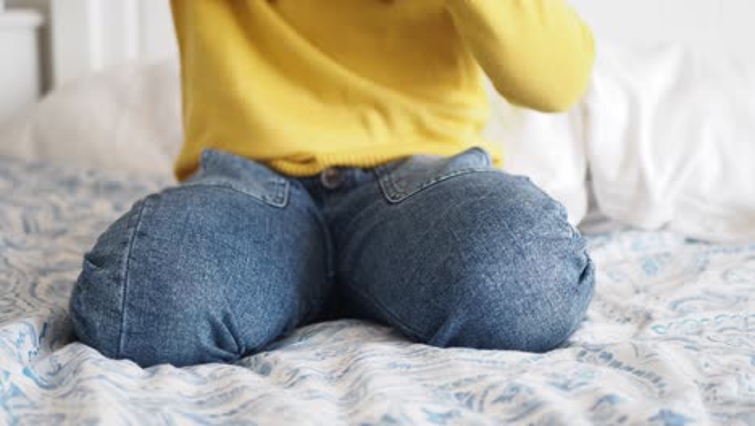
Prompt: depth from camera for the jean pocket at column 428, row 171
Response: 1.68 m

